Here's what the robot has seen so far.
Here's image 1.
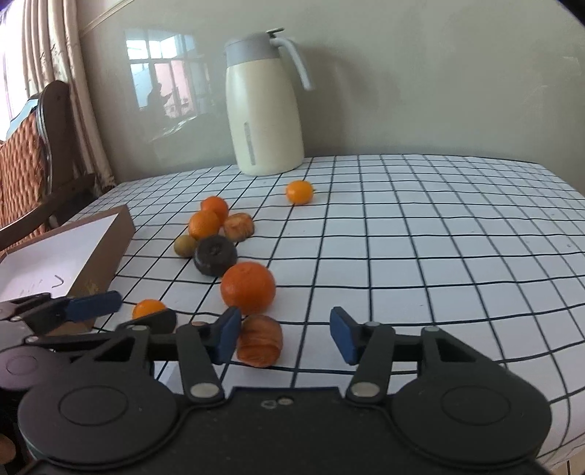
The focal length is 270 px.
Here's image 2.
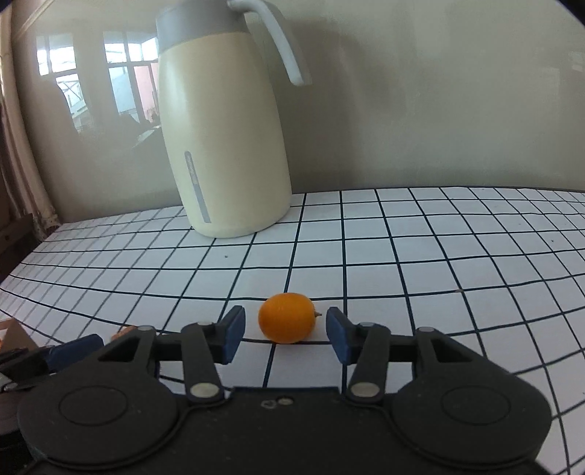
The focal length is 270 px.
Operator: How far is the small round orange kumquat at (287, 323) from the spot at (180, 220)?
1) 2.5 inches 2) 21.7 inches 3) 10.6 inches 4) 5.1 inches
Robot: 3)
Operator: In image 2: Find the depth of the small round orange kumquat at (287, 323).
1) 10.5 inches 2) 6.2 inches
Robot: 2)
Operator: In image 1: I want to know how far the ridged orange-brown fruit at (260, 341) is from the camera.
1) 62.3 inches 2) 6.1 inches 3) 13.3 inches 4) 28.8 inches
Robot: 2)
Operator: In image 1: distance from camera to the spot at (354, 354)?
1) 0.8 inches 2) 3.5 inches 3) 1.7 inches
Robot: 2)
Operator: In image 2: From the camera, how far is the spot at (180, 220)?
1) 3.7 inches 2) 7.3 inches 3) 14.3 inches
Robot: 3)
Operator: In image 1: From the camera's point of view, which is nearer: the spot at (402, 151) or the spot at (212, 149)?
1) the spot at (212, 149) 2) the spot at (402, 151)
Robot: 2)
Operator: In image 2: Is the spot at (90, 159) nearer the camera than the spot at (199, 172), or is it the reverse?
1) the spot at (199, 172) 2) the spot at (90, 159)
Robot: 1)
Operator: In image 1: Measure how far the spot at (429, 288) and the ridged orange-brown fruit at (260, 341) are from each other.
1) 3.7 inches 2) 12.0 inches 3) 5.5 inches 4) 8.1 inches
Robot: 3)
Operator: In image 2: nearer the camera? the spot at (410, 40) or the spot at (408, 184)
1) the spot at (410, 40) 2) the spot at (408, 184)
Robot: 1)
